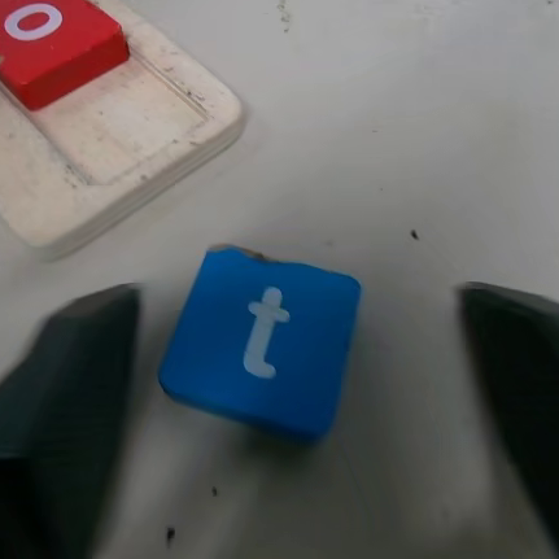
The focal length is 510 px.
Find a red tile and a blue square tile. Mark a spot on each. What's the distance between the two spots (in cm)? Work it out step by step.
Red tile: at (46, 40), depth ≈ 13.0 cm
Blue square tile: at (256, 357), depth ≈ 9.1 cm
Gap in the image plane ≈ 9.1 cm
Depth gap = 13.0 - 9.1 = 3.9 cm
Straight-line distance = √(gap in the image plane² + depth gap²) = √(9.1² + 3.9²) = 9.9 cm
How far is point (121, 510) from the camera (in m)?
0.087
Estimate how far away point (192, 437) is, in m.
0.094
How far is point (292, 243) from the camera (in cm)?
11.4
